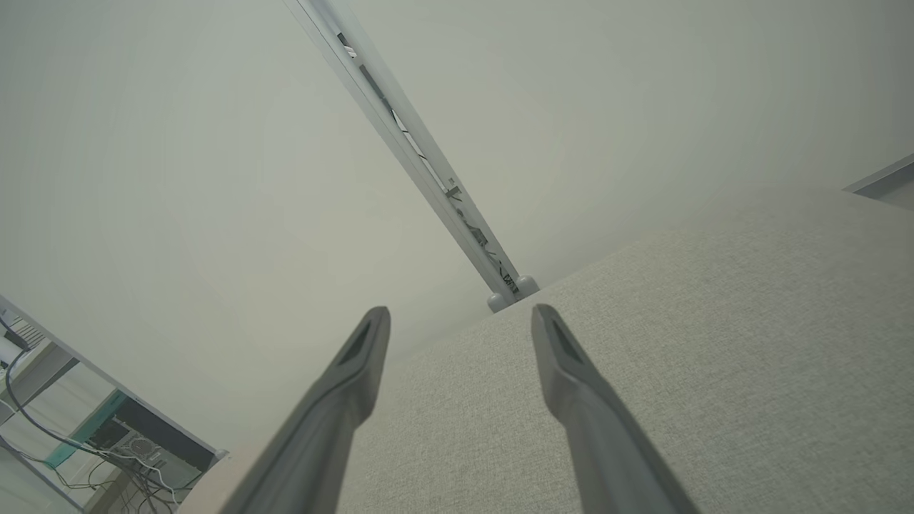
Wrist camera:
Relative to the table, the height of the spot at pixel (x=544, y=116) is 15.4 centimeters.
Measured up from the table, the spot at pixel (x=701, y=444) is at 0.0 centimeters.
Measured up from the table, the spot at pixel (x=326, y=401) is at 20.4 centimeters.
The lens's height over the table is 23.6 centimeters.
